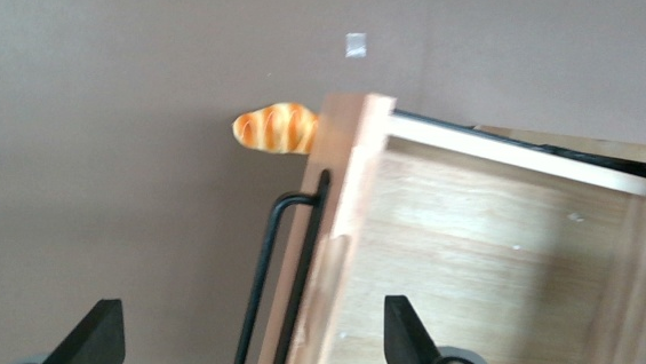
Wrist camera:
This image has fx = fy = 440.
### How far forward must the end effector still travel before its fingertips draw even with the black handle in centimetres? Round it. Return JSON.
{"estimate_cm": 13}

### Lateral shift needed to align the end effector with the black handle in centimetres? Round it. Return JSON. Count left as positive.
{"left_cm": -2}

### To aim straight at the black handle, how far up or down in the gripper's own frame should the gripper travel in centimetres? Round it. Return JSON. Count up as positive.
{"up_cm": -8}

